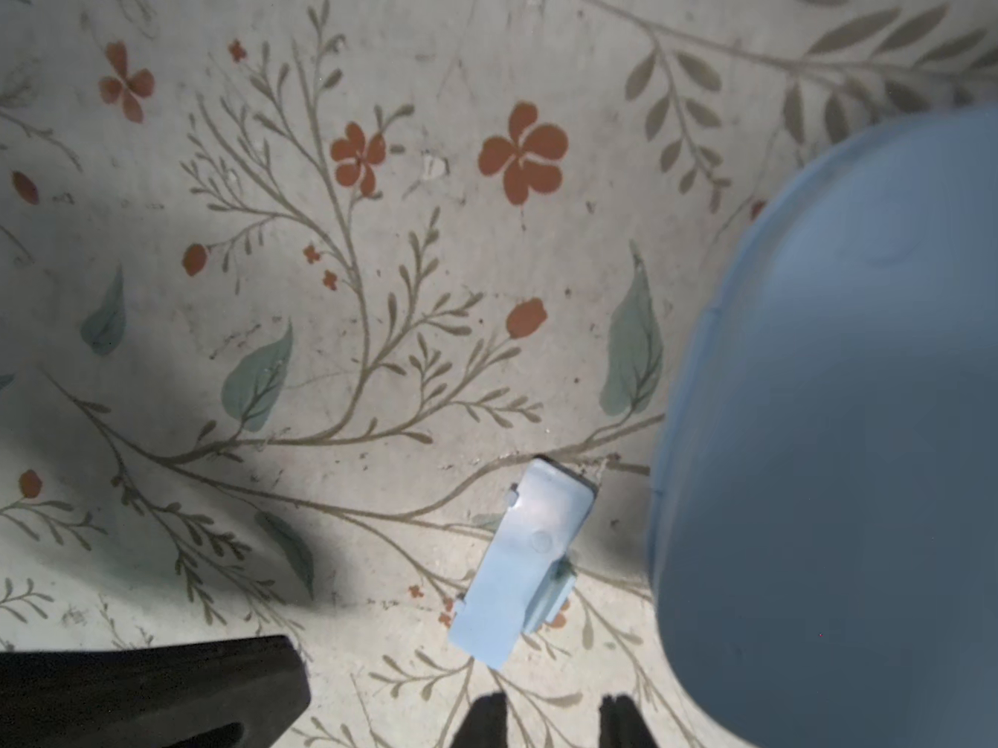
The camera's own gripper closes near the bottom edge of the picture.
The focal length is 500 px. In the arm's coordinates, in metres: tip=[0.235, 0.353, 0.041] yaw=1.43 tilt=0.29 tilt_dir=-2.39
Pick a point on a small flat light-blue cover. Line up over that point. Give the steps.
Small flat light-blue cover: pixel (522, 564)
Where the gripper would land: (592, 609)
Error right in the picture: about -0.018 m
Error up in the picture: about 0.011 m
Picture right, in the arm's axes = (cos(yaw), sin(yaw)) = (cos(1.43), sin(1.43)) = (0.140, 0.990)
Picture up, in the arm's axes = (-sin(yaw), cos(yaw)) = (-0.990, 0.140)
Move = error right * picture right + error up * picture up = -0.018 * (0.140, 0.990) + 0.011 * (-0.990, 0.140) = (-0.013, -0.016) m
New position = tip + move = (0.235, 0.353) + (-0.013, -0.016) = (0.222, 0.337) m
Length of the move = sqrt((-0.013)^2 + (-0.016)^2) = 0.021 m
Lined up before moving (within 0.02 m)? 0.021 >= 0.02, so no
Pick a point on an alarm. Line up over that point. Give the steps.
Alarm: pixel (908, 464)
Where the gripper would land: (592, 609)
Error right in the picture: about 0.048 m
Error up in the picture: about 0.054 m
Picture right, in the arm's axes = (cos(yaw), sin(yaw)) = (cos(1.43), sin(1.43)) = (0.140, 0.990)
Picture up, in the arm's axes = (-sin(yaw), cos(yaw)) = (-0.990, 0.140)
Move = error right * picture right + error up * picture up = 0.048 * (0.140, 0.990) + 0.054 * (-0.990, 0.140) = (-0.047, 0.055) m
New position = tip + move = (0.235, 0.353) + (-0.047, 0.055) = (0.188, 0.408) m
Length of the move = sqrt((-0.047)^2 + 0.055^2) = 0.072 m
Lined up before moving (within 0.02 m)? 0.072 >= 0.02, so no
